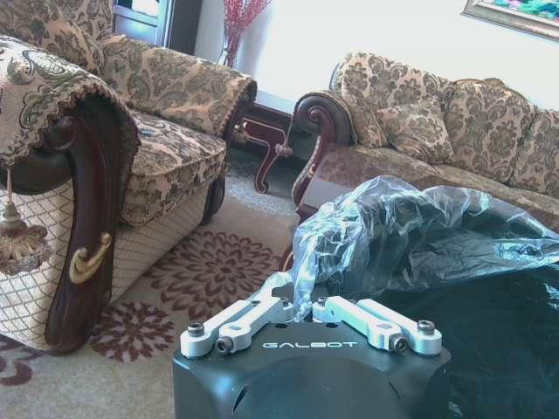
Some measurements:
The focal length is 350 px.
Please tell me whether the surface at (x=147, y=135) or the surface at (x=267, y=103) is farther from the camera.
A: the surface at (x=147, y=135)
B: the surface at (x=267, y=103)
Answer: B
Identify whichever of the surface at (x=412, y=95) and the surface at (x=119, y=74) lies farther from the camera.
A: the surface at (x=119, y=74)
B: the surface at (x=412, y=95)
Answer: B
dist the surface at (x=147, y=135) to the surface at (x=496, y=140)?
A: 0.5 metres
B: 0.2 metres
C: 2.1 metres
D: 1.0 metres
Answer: C
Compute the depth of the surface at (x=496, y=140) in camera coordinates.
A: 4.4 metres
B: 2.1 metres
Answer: B
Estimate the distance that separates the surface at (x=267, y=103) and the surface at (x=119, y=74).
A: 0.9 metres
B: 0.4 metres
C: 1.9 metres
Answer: A
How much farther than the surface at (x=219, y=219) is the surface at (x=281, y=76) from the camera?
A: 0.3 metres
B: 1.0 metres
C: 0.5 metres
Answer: B
